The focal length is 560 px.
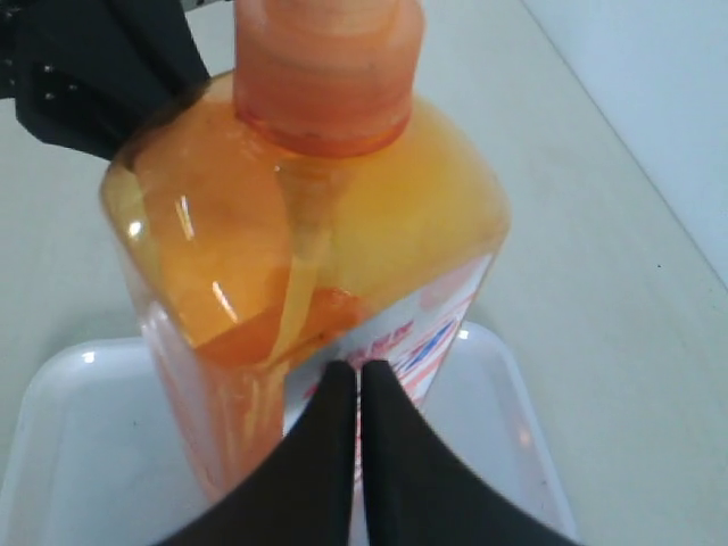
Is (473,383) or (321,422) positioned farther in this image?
(473,383)

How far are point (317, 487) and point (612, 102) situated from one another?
1.744 feet

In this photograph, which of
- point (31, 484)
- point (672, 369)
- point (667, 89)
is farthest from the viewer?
point (667, 89)

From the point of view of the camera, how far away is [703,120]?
42.1 centimetres

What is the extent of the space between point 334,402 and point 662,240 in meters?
0.409

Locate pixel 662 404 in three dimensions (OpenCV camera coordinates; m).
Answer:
(0.178, 0.093, 0.335)

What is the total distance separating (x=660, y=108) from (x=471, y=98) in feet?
0.513

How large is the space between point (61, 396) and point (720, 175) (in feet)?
1.465

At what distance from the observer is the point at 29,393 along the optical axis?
284 millimetres

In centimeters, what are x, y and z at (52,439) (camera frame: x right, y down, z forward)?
(-15.1, 9.3, 27.6)

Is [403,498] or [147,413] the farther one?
[147,413]

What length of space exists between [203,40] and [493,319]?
1.217 feet

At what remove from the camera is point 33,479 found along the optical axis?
0.262m

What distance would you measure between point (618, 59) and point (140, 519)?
0.509 m

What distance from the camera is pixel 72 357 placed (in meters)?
0.299

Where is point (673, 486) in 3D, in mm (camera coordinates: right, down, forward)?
(167, 128, 303)

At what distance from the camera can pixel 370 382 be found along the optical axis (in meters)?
0.099

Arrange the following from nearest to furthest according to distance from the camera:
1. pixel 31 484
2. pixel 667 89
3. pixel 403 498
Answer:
1. pixel 403 498
2. pixel 31 484
3. pixel 667 89

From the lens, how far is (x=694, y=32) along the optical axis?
1.396 feet

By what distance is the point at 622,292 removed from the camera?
1.276ft

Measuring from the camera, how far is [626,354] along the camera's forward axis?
35.6 cm

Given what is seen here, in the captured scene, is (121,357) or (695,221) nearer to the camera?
(121,357)

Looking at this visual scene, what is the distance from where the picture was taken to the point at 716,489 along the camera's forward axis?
1.000 ft
